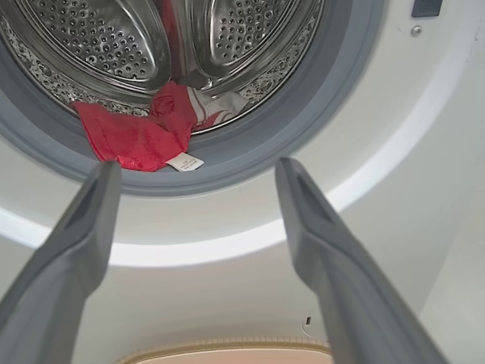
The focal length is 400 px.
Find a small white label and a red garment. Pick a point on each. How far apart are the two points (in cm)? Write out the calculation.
Small white label: at (186, 162), depth ≈ 36.3 cm
Red garment: at (136, 140), depth ≈ 35.0 cm
Gap across the image ≈ 4.9 cm
Depth gap = 36.3 - 35.0 = 1.3 cm
Total distance = sqrt(gap across the image^2 + depth gap^2) = sqrt(4.9^2 + 1.3^2) = 5.1 cm
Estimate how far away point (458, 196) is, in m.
0.39
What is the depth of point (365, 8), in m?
0.29
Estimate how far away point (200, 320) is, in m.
0.46
